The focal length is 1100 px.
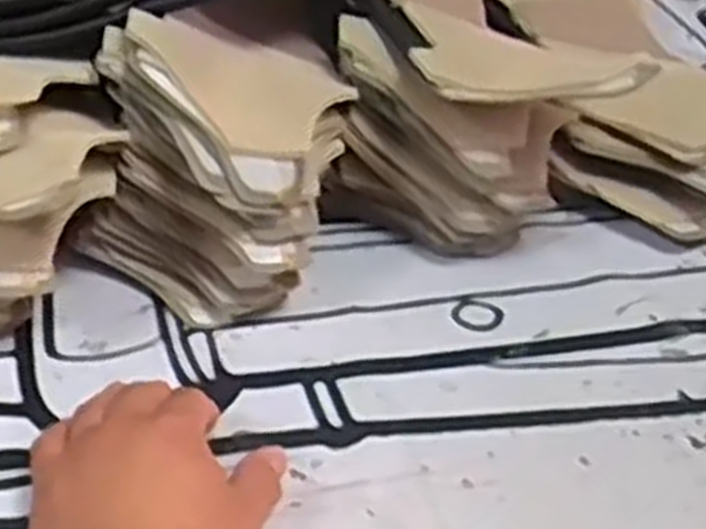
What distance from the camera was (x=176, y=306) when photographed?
673 mm

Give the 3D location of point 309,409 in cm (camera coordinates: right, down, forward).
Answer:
(-2.4, 8.0, 60.6)

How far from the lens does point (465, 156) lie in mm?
700

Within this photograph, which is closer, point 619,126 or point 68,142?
point 68,142

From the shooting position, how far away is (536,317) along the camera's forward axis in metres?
0.69

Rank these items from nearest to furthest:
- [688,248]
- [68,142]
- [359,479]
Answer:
[359,479] < [68,142] < [688,248]

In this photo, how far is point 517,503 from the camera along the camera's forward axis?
55.4 centimetres

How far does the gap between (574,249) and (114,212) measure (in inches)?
12.08

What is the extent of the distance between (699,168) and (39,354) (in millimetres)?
443

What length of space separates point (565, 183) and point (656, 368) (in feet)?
0.57

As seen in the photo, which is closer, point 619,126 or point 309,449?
point 309,449

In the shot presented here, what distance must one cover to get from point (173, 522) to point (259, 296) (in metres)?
0.22

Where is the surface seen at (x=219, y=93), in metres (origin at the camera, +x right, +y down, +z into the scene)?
(-0.080, -0.102, 0.654)

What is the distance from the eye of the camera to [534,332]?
0.68m

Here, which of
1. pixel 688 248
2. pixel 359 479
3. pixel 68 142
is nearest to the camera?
pixel 359 479

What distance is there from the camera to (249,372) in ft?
2.08

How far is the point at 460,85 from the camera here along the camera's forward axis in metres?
0.66

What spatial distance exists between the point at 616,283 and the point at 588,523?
0.692ft

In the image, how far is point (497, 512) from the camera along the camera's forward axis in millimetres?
546

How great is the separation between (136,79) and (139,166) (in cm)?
5.3

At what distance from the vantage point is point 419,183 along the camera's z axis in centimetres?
72.2

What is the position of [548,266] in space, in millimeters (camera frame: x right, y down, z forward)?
(130, 2, 746)

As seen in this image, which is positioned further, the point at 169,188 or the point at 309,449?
the point at 169,188
